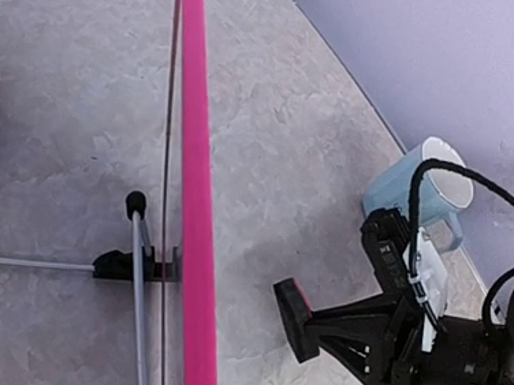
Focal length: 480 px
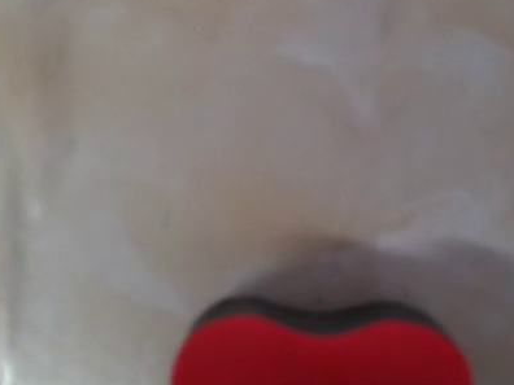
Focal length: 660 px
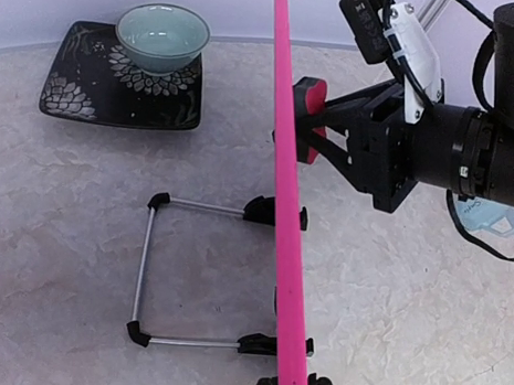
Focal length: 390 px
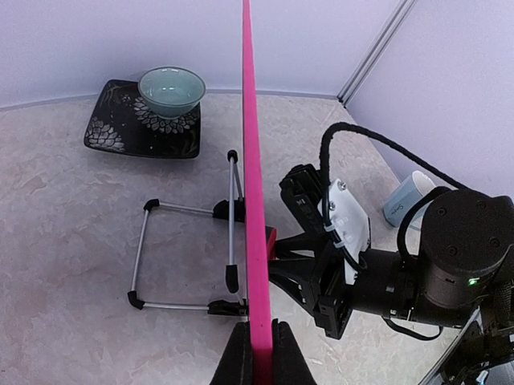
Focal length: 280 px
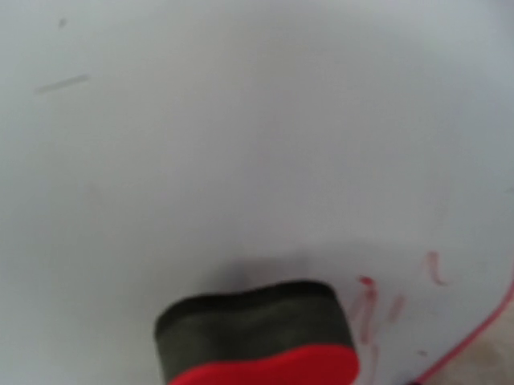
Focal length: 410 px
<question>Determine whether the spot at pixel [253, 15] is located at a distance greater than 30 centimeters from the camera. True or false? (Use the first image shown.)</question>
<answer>true</answer>
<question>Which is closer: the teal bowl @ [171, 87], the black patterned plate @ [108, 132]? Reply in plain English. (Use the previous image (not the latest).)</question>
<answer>The black patterned plate is closer to the camera.</answer>
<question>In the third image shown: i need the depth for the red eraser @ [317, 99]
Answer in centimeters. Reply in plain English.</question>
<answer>30.1 centimeters.</answer>
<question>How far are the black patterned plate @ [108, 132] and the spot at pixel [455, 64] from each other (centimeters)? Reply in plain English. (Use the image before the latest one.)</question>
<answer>That's roughly 78.1 centimeters.</answer>
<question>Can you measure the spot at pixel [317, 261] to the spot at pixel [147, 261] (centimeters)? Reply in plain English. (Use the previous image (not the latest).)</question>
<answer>Best guess: 22.6 centimeters.</answer>
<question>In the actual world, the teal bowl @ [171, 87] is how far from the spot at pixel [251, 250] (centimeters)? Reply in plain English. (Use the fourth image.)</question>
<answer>They're about 48.0 centimeters apart.</answer>
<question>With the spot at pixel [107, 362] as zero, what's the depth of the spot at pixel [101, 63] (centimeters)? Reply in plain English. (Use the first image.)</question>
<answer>My estimate is 12.1 centimeters.</answer>
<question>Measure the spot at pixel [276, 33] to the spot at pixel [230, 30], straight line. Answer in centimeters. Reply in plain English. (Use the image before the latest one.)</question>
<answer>Around 11.4 centimeters.</answer>
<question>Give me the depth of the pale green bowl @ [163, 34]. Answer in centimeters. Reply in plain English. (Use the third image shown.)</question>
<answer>Its depth is about 49.0 centimeters.</answer>
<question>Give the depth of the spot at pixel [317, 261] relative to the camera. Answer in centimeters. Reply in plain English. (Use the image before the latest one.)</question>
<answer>22.6 centimeters or so.</answer>
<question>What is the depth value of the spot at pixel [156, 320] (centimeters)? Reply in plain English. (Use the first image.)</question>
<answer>The spot at pixel [156, 320] sits about 37.1 centimeters away.</answer>
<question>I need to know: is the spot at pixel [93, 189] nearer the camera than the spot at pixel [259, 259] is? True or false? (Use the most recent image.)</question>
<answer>true</answer>
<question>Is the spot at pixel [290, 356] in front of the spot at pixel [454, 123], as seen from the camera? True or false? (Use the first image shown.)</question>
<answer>true</answer>
